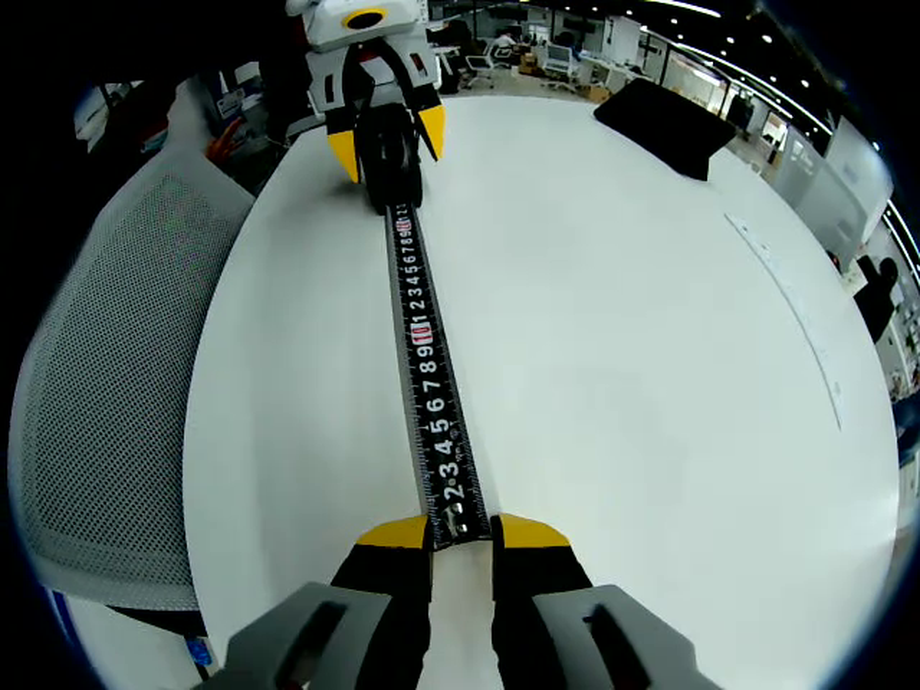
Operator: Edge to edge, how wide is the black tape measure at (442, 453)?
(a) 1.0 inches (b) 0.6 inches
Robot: (a)
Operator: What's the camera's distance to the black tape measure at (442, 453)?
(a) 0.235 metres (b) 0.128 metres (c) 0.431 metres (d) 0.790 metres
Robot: (b)
